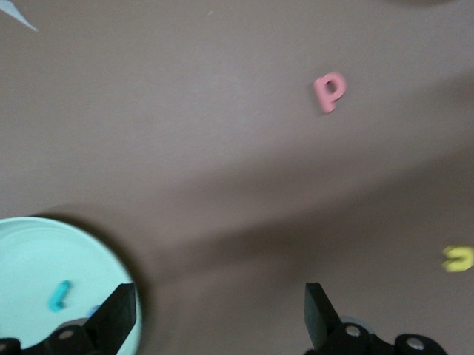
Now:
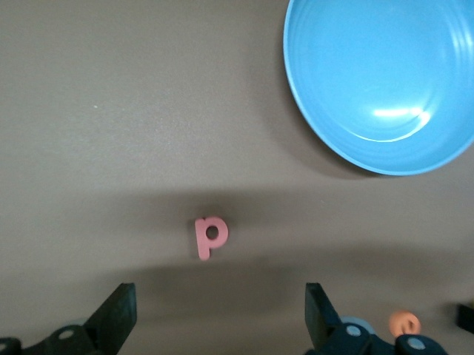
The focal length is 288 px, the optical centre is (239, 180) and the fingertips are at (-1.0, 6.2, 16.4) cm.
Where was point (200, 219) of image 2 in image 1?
[318, 80]
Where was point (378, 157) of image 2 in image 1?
out of view
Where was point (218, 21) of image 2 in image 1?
out of view
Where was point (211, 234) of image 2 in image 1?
[330, 89]
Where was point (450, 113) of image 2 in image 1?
out of view
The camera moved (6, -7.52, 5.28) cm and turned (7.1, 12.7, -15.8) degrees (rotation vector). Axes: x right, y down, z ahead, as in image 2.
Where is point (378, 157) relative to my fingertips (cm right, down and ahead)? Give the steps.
In image 1: out of view, so can't triangulate
Depth by eye ≈ 24.2 cm
Right of the camera = (x - centre x) × depth / focal length = (378 - 239) × 24.2 / 288 = 11.7 cm
Down from the camera = (y - centre y) × depth / focal length = (157 - 180) × 24.2 / 288 = -1.9 cm
Offset = (right, down, depth) - fingertips = (11.7, -1.9, 24.2) - (-1.0, 6.2, 16.4) = (12.7, -8.1, 7.8) cm
Between the fingers? no
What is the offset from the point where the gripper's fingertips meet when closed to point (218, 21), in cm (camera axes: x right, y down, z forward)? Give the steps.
In image 1: out of view, so can't triangulate
Depth by eye ≈ 22.4 cm
Right of the camera = (x - centre x) × depth / focal length = (218 - 239) × 22.4 / 288 = -1.6 cm
Down from the camera = (y - centre y) × depth / focal length = (21 - 180) × 22.4 / 288 = -12.4 cm
Offset = (right, down, depth) - fingertips = (-1.6, -12.4, 22.4) - (-1.0, 6.2, 16.4) = (-0.6, -18.6, 6.0) cm
Between the fingers? no
